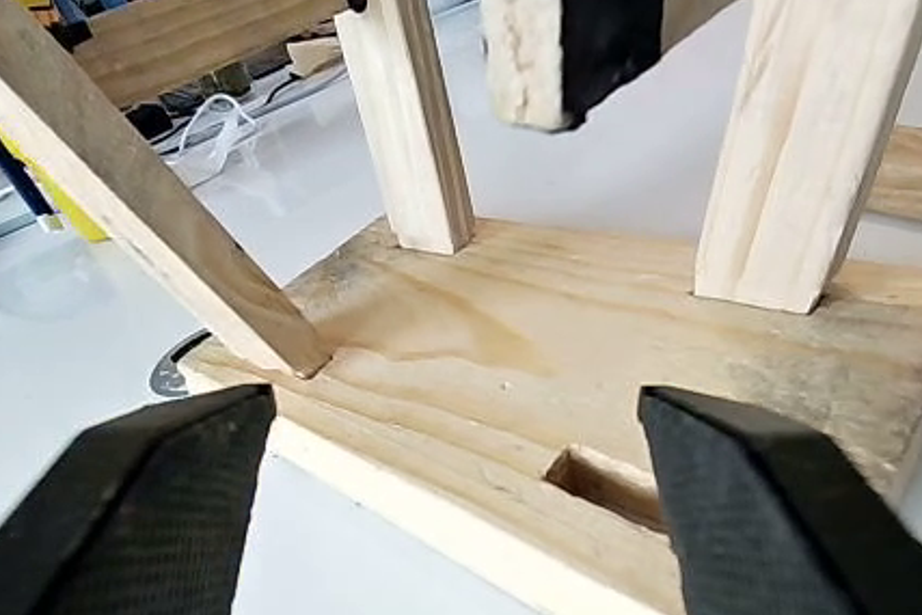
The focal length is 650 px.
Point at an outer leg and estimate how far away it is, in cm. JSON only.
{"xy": [838, 22], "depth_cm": 13.9}
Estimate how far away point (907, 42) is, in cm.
13.5
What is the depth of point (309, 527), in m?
0.205
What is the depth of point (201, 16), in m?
0.190
